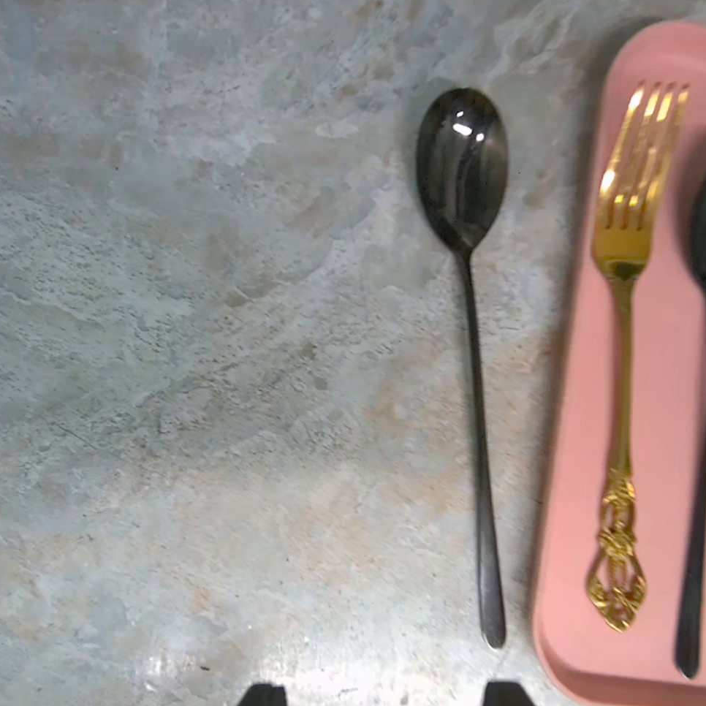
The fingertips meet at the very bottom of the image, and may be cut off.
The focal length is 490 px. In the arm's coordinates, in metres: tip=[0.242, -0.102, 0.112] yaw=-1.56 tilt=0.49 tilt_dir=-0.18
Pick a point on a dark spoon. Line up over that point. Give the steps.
Dark spoon: pixel (463, 153)
Going straight down, the gripper lands at: (360, 557)
Error right in the picture ≈ 0.040 m
Error up in the picture ≈ 0.152 m
Picture right, in the arm's axes = (cos(yaw), sin(yaw)) = (cos(-1.56), sin(-1.56)) = (0.011, -1.000)
Picture up, in the arm's axes = (-sin(yaw), cos(yaw)) = (1.000, 0.011)
Move = error right · picture right + error up · picture up = 0.040 · (0.011, -1.000) + 0.152 · (1.000, 0.011) = (0.152, -0.038) m
Target = tip + move = (0.242, -0.102) + (0.152, -0.038) = (0.394, -0.140) m
Distance to move = √(0.152² + (-0.038)²) = 0.157 m
Lined up already (within 0.02 m)? 0.157 ≥ 0.02, so no
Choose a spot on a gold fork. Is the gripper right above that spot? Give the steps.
Gold fork: pixel (634, 177)
Going straight down, the gripper lands at: (360, 557)
Error right in the picture ≈ 0.115 m
Error up in the picture ≈ 0.148 m
Picture right, in the arm's axes = (cos(yaw), sin(yaw)) = (cos(-1.56), sin(-1.56)) = (0.011, -1.000)
Picture up, in the arm's axes = (-sin(yaw), cos(yaw)) = (1.000, 0.011)
Move = error right · picture right + error up · picture up = 0.115 · (0.011, -1.000) + 0.148 · (1.000, 0.011) = (0.149, -0.113) m
Target = tip + move = (0.242, -0.102) + (0.149, -0.113) = (0.391, -0.215) m
Distance to move = √(0.149² + (-0.113)²) = 0.187 m
Lined up (within 0.02 m)? 0.187 ≥ 0.02, so no
